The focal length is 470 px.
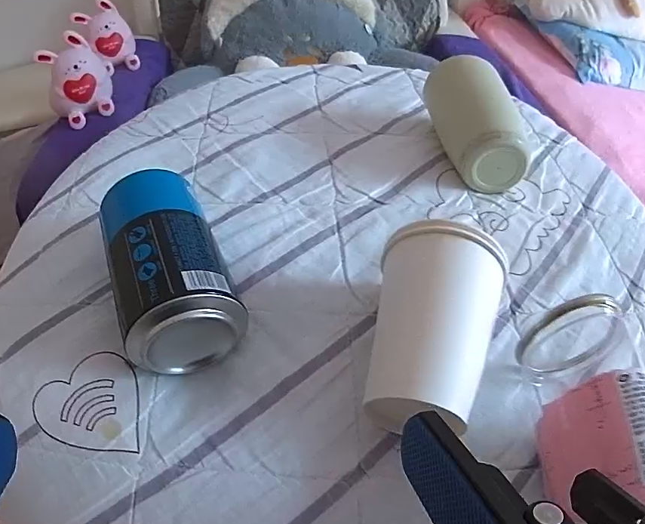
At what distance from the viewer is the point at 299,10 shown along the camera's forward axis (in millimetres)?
846

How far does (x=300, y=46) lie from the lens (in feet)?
2.846

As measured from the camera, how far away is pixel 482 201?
348 millimetres

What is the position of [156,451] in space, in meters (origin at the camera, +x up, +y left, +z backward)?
(-0.094, 0.079, -0.206)

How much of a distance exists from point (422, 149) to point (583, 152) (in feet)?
0.603

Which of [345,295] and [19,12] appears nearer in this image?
[345,295]

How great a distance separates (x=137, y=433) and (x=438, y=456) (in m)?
0.171

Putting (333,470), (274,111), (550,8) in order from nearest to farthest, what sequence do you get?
1. (333,470)
2. (274,111)
3. (550,8)

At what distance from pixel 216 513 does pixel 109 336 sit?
0.405 feet

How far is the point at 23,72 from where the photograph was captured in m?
1.107

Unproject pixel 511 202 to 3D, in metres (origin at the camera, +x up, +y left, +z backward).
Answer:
(0.047, -0.153, -0.350)

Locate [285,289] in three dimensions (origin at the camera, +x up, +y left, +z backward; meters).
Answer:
(-0.017, 0.022, -0.280)

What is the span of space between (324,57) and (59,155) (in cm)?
54.4

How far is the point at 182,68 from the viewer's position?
0.953 meters

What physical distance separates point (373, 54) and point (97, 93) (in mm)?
553

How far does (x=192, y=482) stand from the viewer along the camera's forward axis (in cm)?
19.7

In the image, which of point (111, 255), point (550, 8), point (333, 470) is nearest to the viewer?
point (333, 470)

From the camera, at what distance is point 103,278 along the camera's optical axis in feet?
0.911

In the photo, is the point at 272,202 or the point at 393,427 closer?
the point at 393,427

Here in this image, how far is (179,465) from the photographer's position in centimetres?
20.2

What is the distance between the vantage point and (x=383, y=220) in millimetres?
325

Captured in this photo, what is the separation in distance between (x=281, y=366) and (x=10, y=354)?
6.61 inches
